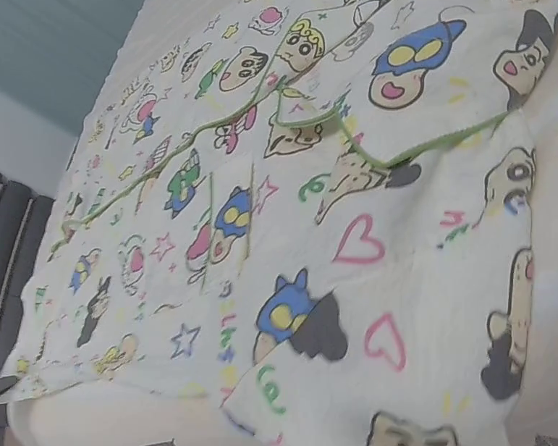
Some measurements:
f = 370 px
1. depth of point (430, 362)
about 130 mm
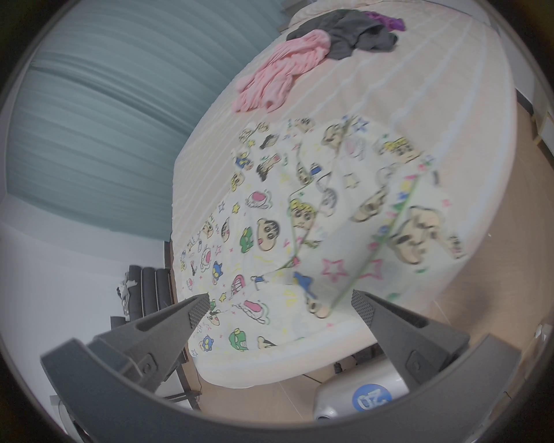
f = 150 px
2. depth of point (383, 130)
about 157 mm
